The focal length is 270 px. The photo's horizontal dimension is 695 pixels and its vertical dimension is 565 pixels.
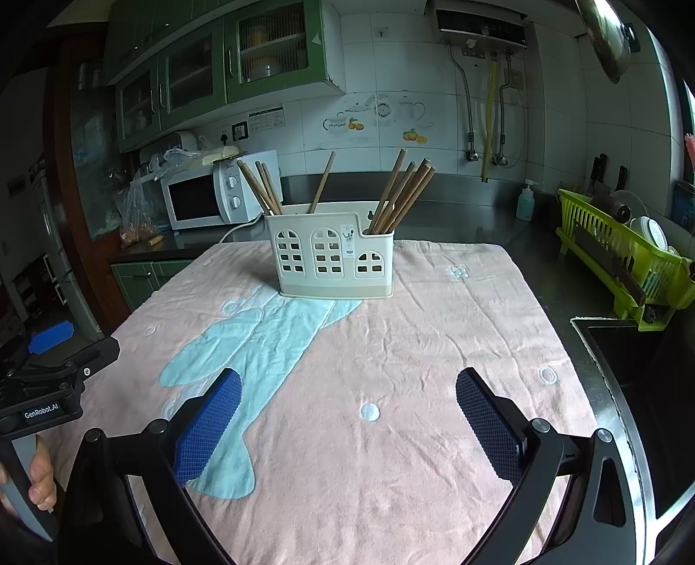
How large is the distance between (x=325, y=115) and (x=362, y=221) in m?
0.838

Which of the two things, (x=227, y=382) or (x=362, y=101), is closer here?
(x=227, y=382)

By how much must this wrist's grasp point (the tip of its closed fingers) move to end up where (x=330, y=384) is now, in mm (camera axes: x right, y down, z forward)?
(-19, 64, 163)

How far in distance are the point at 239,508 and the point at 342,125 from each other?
1206 mm

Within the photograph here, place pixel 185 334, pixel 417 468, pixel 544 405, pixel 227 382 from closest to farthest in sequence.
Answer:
pixel 227 382 → pixel 417 468 → pixel 544 405 → pixel 185 334

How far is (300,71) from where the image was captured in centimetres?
60.5

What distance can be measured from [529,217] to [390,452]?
0.997m

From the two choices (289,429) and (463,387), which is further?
(289,429)

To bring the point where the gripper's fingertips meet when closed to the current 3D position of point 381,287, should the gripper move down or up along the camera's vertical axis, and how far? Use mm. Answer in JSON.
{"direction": "up", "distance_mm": 50}

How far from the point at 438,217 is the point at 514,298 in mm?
515

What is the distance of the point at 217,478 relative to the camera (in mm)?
193

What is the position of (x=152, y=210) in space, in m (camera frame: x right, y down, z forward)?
(-0.944, -0.417, 1.000)

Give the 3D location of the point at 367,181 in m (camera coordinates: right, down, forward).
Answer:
(0.090, -0.485, 1.066)

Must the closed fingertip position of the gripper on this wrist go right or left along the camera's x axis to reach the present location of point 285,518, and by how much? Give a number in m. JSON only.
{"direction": "left", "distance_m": 0.053}

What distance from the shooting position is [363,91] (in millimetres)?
858

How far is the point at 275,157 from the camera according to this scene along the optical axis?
39.03 inches

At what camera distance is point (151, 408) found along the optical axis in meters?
0.254

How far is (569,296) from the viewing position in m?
0.418

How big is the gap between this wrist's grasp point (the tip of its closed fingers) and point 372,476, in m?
0.143

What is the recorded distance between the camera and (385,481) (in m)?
0.193

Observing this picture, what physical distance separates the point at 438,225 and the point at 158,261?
40.00 inches

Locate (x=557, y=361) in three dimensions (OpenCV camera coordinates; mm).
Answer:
(285, 89, 272)

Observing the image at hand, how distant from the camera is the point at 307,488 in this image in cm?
19.0

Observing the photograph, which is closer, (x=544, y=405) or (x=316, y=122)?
(x=544, y=405)

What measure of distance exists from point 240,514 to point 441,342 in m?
0.306

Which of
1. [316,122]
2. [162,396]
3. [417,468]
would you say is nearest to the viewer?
[417,468]

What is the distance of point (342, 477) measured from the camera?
19.9cm
